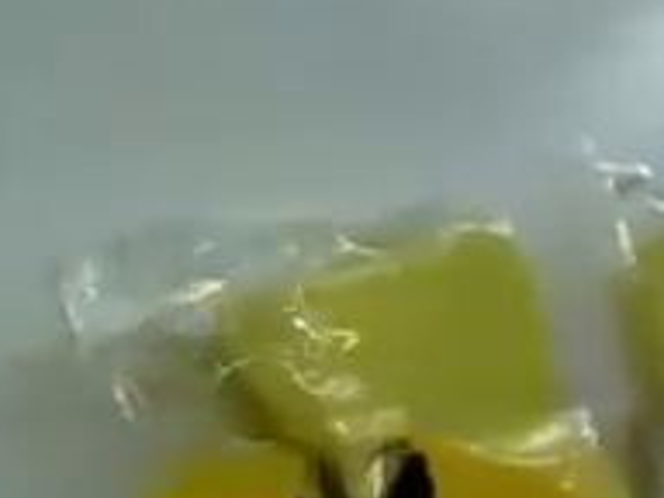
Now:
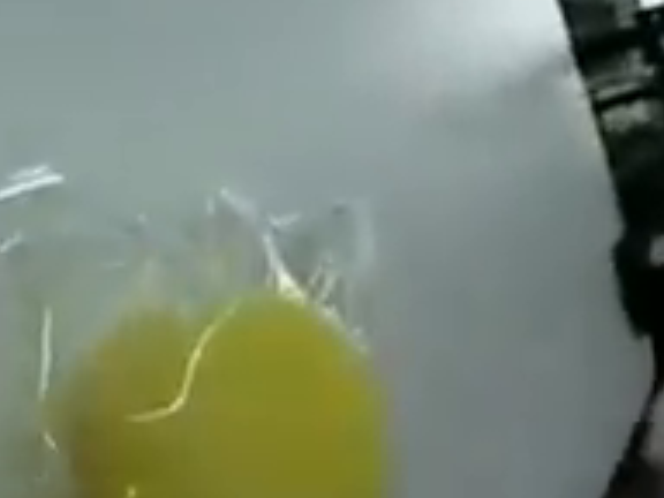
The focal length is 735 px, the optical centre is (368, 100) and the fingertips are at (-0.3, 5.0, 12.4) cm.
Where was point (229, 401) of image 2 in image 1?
out of view
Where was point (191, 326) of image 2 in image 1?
out of view
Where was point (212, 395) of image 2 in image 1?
out of view
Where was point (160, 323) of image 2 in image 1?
out of view
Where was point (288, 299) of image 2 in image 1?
out of view
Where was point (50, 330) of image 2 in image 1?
[625, 233]
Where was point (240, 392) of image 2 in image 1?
out of view
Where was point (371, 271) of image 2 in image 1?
out of view
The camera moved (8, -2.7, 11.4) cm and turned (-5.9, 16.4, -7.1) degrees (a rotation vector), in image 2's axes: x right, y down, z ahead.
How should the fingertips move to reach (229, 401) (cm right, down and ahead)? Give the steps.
Same point in image 1: out of view, so can't triangulate
Depth by eye ≈ 14.7 cm
Right of the camera ≈ -3.0 cm
Down from the camera ≈ 6.5 cm
Offset = (right, down, depth) - fingertips = (-3.0, 6.5, 14.7) - (-0.3, 5.0, 12.4) = (-2.7, 1.5, 2.3) cm
Between the fingers? no
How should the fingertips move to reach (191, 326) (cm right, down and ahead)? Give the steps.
Same point in image 1: out of view, so can't triangulate
Depth by eye ≈ 15.2 cm
Right of the camera ≈ -3.9 cm
Down from the camera ≈ 4.9 cm
Offset = (right, down, depth) - fingertips = (-3.9, 4.9, 15.2) - (-0.3, 5.0, 12.4) = (-3.6, -0.1, 2.8) cm
Between the fingers? no
